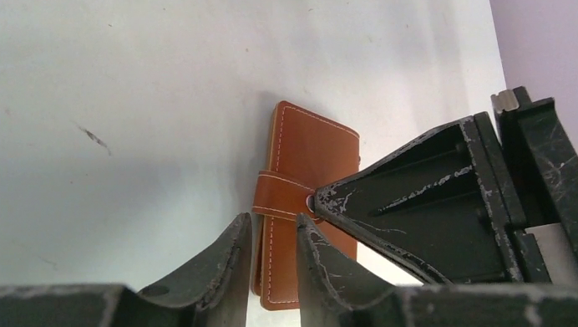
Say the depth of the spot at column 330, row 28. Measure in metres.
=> 0.257 m
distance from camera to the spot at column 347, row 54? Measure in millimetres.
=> 268 mm
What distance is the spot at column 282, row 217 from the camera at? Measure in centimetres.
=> 17.5 cm
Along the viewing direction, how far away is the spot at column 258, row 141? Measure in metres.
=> 0.195 m
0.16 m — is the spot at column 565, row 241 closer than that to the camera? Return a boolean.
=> true
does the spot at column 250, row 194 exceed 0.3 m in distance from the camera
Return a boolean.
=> false
